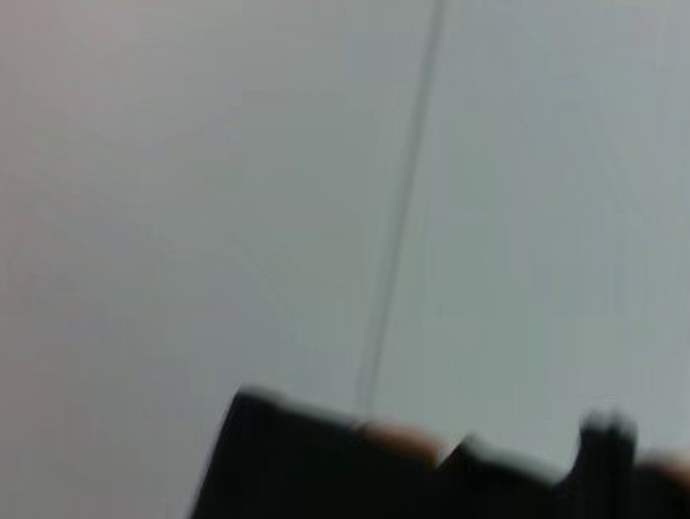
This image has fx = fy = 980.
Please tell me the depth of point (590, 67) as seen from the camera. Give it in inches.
29.6 inches.
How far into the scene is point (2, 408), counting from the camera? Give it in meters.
0.451 meters.
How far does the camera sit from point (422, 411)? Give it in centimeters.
64.8 centimeters.
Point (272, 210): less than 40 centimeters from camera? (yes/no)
No.
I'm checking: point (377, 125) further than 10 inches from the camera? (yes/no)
Yes.
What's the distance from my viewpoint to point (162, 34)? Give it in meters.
0.499 meters.
